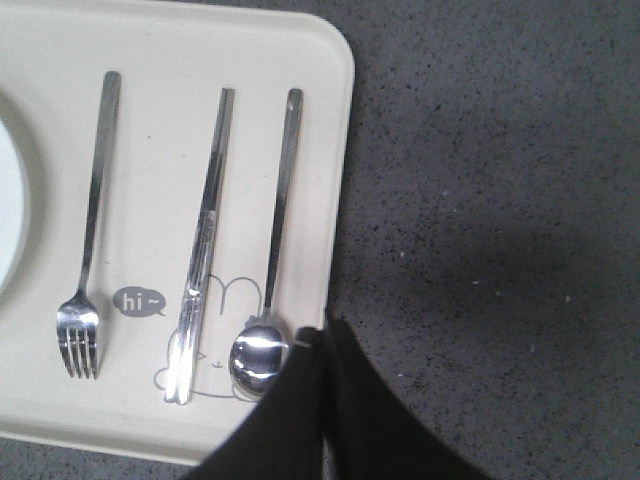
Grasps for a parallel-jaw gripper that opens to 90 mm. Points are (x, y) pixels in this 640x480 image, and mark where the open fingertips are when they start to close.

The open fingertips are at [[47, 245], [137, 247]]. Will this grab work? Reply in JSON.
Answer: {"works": false, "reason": "slips"}

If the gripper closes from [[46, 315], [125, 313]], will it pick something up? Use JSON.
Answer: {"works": true}

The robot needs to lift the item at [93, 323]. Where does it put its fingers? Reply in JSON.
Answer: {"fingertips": [[52, 305], [124, 314]]}

